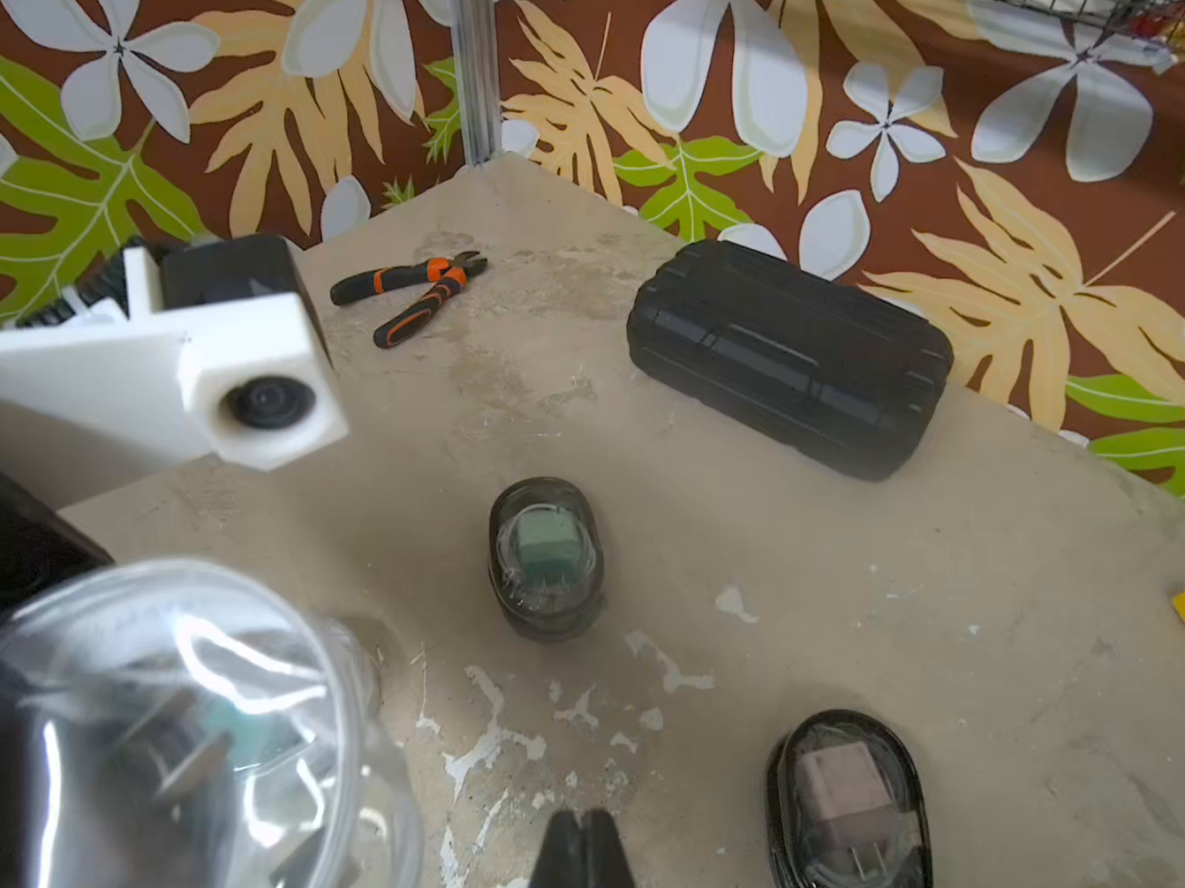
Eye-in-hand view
Q1. Estimate the true distance between the teal plug seen at <543, 558> and the pink plug seen at <846, 824>. Give it in cm.
A1. 22.0 centimeters

Q2. Which one is less deep in the scene, the pink plug seen at <846, 824> or the teal plug seen at <543, 558>?
A2. the pink plug

Q3. What's the grasp width for the pink plug seen at <846, 824>? Give it in cm.
A3. 4.7 centimeters

